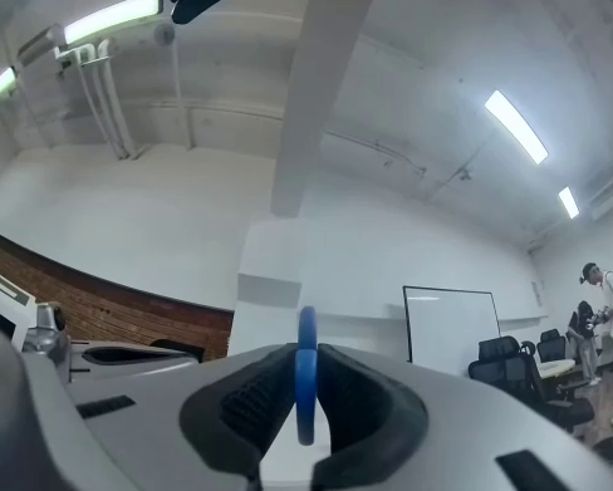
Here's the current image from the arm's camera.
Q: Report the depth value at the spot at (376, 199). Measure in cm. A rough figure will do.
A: about 210 cm
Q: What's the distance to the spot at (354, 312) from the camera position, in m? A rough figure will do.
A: about 1.34 m
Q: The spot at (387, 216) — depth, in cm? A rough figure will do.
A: about 200 cm
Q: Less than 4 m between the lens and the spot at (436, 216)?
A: yes
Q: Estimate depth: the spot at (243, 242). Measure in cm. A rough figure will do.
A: about 146 cm
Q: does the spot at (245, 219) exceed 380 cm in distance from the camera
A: no
